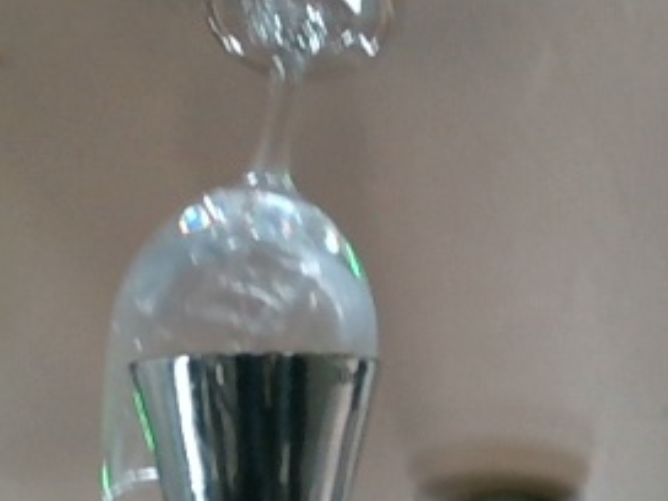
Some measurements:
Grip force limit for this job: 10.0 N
How far is the cup near (x=254, y=467) from me, looking through this camera? Roughly is fine.
134 mm from the camera.
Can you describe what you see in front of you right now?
I see an upside-down stemmed glass with a shiny metal cup in front of its lower part, against a plain brownish background. A blurry dark shape sits at the bottom right, and the picture is soft and out of focus overall.
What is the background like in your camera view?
It's a plain, blurry, brownish-beige surface.
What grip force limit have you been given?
10.0 N
How far into the scene is the spot at pixel (x=318, y=367), counting from the camera? Roughly is fine.
135 mm.
From the camera, how far is the spot at pixel (x=526, y=13)? Roughly is fine.
I'd say 351 mm.
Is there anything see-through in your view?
Yes, a clear glass.
